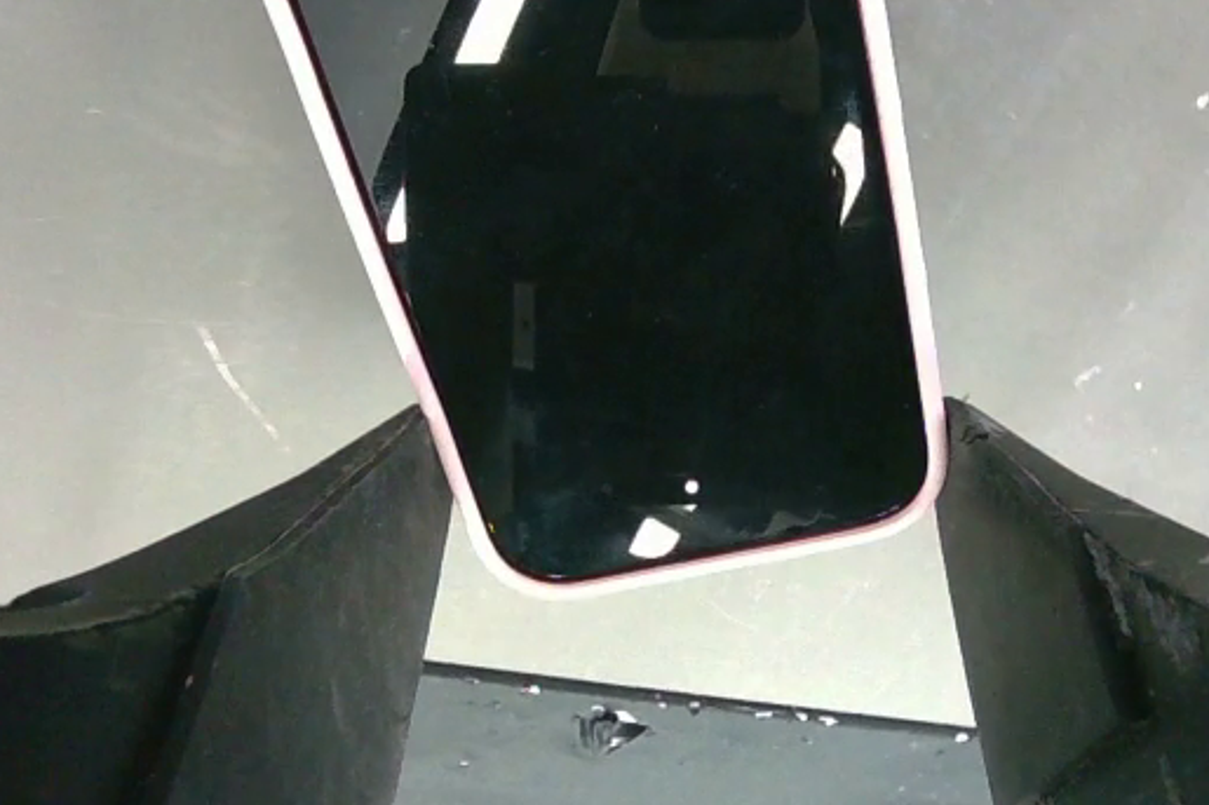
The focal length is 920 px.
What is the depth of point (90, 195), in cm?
14.4
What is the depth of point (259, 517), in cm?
9.5
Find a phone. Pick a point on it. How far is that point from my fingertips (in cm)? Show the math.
Where the fingertips would meet: at (691, 427), depth ≈ 14.9 cm
Phone: at (635, 224), depth ≈ 12.2 cm
Ahead = object depth - fingertip depth = 12.2 - 14.9 = -2.7 cm
Right of the fingertips ≈ -0.8 cm
Down from the fingertips ≈ -3.0 cm
Distance = sqrt(ahead^2 + right^2 + down^2) = sqrt((-2.7)^2 + (-0.8)^2 + (-3.0)^2) = 4.1 cm
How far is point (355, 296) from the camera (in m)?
0.163
